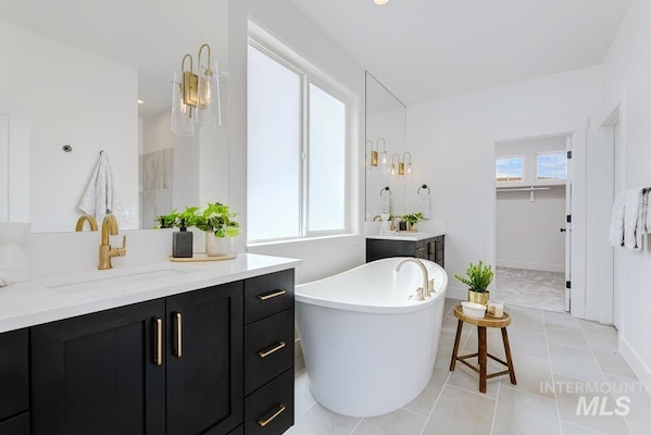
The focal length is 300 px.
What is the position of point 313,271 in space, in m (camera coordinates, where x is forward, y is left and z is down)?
(2.56, 0.10, 0.46)

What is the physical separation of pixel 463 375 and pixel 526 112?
3147 millimetres

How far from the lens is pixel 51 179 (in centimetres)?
120

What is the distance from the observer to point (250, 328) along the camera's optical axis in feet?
4.24

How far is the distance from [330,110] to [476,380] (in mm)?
2606

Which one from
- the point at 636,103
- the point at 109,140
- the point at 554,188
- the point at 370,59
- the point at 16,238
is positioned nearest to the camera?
the point at 16,238

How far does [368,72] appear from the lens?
3.39 m

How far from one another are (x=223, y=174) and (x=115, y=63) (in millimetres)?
726

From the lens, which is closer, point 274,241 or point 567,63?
point 274,241

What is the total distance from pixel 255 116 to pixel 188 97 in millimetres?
701

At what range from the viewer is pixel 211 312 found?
1.14 metres

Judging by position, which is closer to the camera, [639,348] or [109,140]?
[109,140]

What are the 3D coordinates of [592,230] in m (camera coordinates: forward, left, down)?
(3.17, -2.84, 0.13)

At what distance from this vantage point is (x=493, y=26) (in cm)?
256

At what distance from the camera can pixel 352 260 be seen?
3.14 meters

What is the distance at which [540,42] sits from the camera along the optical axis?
2806 mm

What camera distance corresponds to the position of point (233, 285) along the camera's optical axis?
4.00 ft

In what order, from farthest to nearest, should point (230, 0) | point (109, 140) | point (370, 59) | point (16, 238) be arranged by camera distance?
1. point (370, 59)
2. point (230, 0)
3. point (109, 140)
4. point (16, 238)

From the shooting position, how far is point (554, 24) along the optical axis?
253 centimetres

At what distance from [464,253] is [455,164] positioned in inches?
47.5

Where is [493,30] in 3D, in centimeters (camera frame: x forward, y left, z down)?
(262, -148, -164)

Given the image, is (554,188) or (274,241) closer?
(274,241)

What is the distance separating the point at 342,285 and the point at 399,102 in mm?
2935
